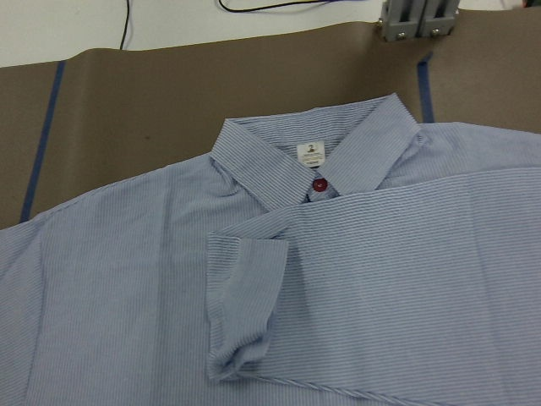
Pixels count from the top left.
How much distance separates the camera from the point at <150, 311>?
A: 4.9 inches B: 8.0 inches C: 13.2 inches
C: 13.2 inches
How much distance separates the camera from the point at <529, 160>?
A: 19.0 inches B: 13.1 inches
B: 13.1 inches
How much distance separates the camera from the point at <281, 159>?
A: 7.1 inches B: 14.3 inches
B: 14.3 inches
How much distance separates the camera from the point at <398, 310>?
A: 7.2 inches B: 12.0 inches
B: 12.0 inches
How much distance separates the camera from the point at <244, 145>?
A: 4.9 inches B: 8.4 inches C: 24.9 inches D: 14.4 inches
D: 14.4 inches
